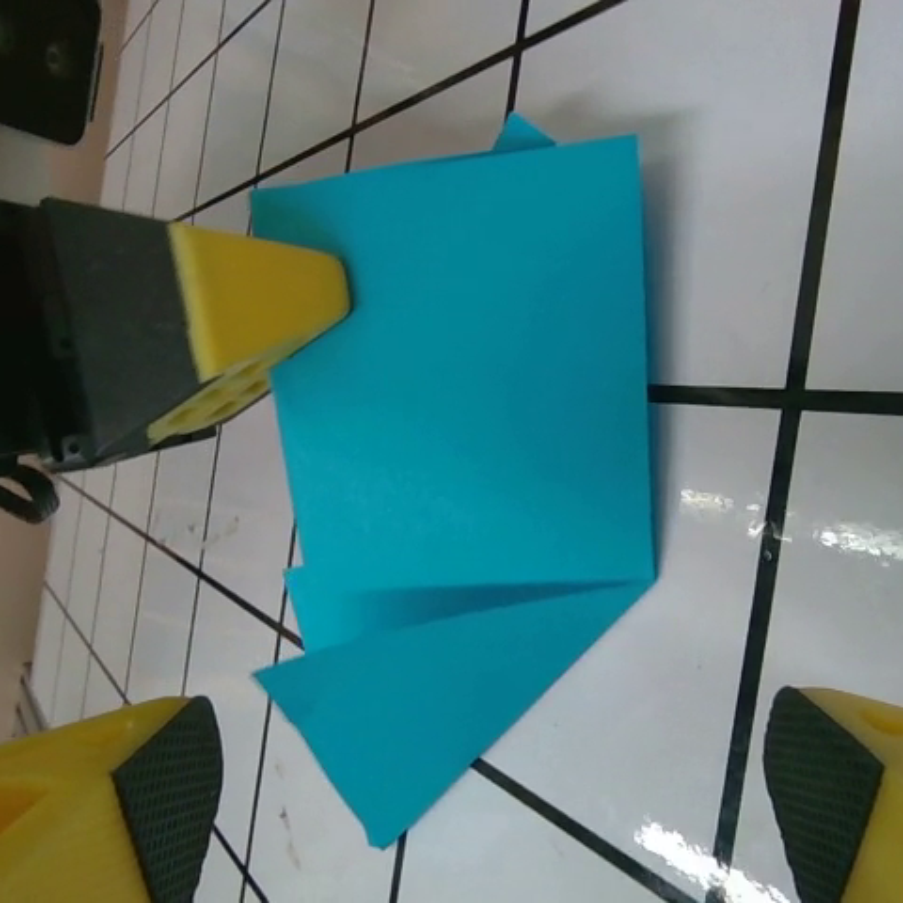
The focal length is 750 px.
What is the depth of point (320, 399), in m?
0.18
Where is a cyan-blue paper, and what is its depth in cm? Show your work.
Location: (467, 418)
Edges: (450, 159), (458, 776)
Size in pixels = sqrt((458 - 450)^2 + (776 - 159)^2) = 617 px
Physical size: about 15.5 cm
Distance = focal length * physical size / size in pixels = 750 * 15.5 / 617 = 18.8 cm
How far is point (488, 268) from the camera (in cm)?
16.9
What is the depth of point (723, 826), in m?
0.14
